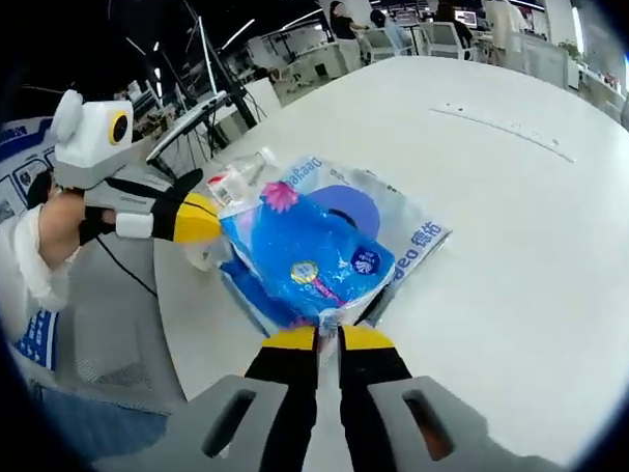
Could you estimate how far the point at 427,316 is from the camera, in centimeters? Estimated at 14.6cm.
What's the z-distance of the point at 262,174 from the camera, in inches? Roughly 13.7in from the viewpoint.
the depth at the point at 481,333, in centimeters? Estimated at 11.8cm.
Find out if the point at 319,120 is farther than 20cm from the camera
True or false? true
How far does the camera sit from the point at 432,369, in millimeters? About 120mm from the camera.
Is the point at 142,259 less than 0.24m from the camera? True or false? false
